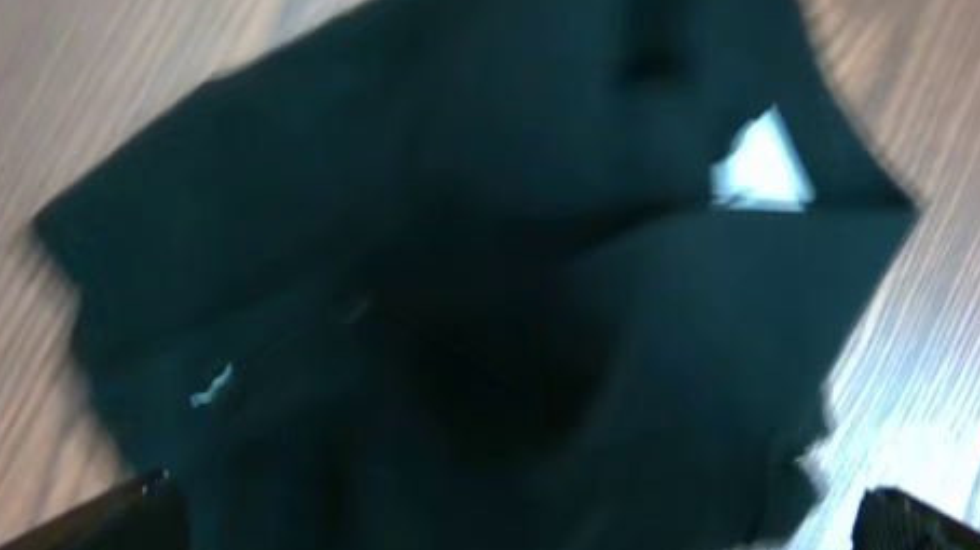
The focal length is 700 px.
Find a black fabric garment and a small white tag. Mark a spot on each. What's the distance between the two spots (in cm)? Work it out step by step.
Black fabric garment: pixel (404, 240), depth ≈ 23.6 cm
Small white tag: pixel (760, 180), depth ≈ 23.9 cm
Difference across the image ≈ 12.2 cm
Depth difference = 23.9 - 23.6 = 0.3 cm
Straight-line distance = √(difference across the image² + depth difference²) = √(12.2² + 0.3²) = 12.2 cm
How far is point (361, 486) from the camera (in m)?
0.23
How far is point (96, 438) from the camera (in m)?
0.23
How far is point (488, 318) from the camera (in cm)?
23.6
